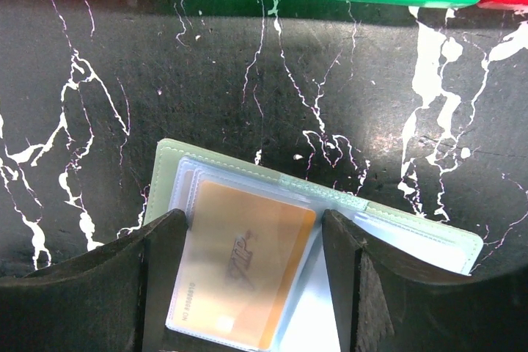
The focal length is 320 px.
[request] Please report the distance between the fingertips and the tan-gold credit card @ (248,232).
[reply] 0.3 inches.
